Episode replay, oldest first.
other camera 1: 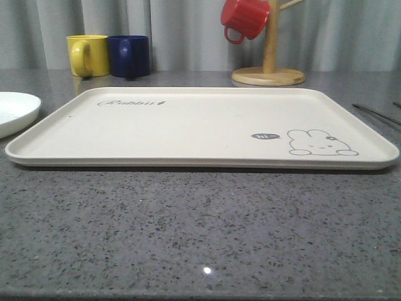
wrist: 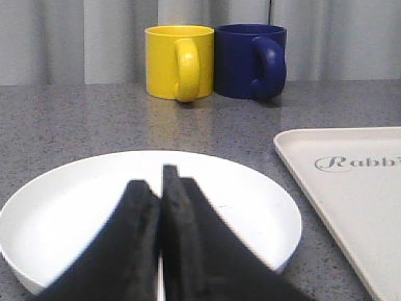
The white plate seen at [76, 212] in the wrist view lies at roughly 357 mm from the camera.
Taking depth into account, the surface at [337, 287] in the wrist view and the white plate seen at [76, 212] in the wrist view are 175 mm apart.
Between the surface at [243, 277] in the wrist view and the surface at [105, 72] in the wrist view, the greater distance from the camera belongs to the surface at [105, 72] in the wrist view.
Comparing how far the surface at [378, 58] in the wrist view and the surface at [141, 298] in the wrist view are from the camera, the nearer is the surface at [141, 298] in the wrist view.
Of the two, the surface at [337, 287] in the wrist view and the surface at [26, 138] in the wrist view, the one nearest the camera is the surface at [337, 287] in the wrist view.
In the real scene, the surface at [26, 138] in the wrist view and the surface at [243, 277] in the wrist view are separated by 458 mm, point to point.
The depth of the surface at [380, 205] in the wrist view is 375 mm.
